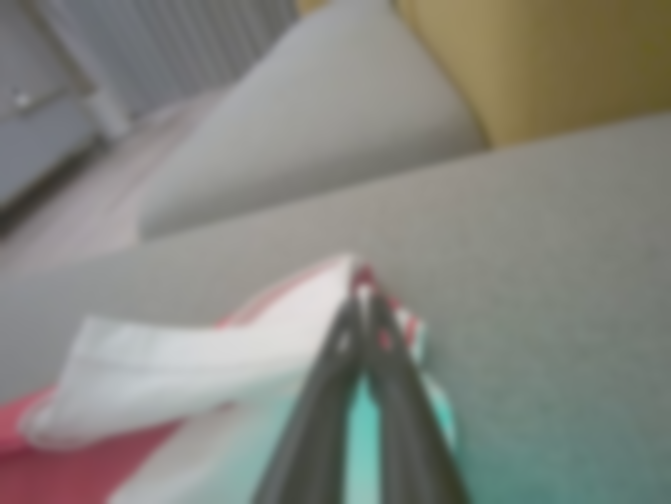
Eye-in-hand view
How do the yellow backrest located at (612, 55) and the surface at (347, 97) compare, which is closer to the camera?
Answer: the yellow backrest located at (612, 55)
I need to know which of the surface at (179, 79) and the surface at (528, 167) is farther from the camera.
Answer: the surface at (179, 79)
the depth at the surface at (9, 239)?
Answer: approx. 77.2 inches
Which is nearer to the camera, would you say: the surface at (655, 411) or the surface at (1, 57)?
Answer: the surface at (655, 411)
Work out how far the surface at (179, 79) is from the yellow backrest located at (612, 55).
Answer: approx. 152.1 inches
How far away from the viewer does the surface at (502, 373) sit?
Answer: approx. 5.1 inches
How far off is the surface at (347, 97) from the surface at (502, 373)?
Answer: approx. 20.4 inches
